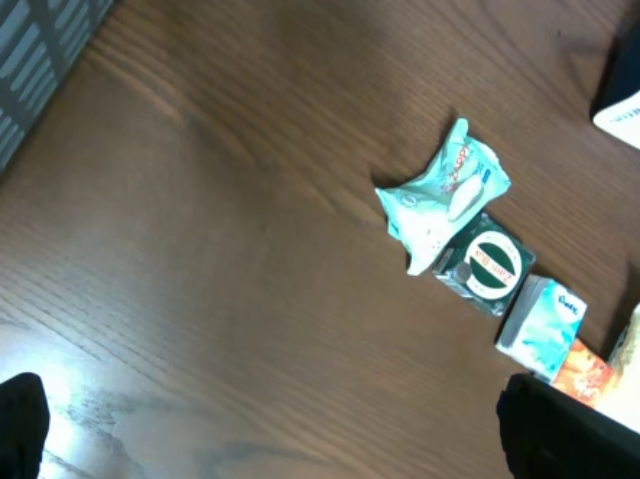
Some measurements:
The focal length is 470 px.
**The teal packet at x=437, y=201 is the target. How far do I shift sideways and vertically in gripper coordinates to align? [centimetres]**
13.0 cm to the right / 6.4 cm down.

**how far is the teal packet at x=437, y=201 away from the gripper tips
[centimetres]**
30.6 cm.

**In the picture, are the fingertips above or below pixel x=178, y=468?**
Above.

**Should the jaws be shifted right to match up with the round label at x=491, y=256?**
Yes.

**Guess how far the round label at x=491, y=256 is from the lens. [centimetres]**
38.2 cm.

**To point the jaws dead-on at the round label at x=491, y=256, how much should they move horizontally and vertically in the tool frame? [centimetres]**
18.2 cm to the right / 11.0 cm down.

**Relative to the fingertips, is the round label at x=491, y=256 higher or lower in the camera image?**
Higher.

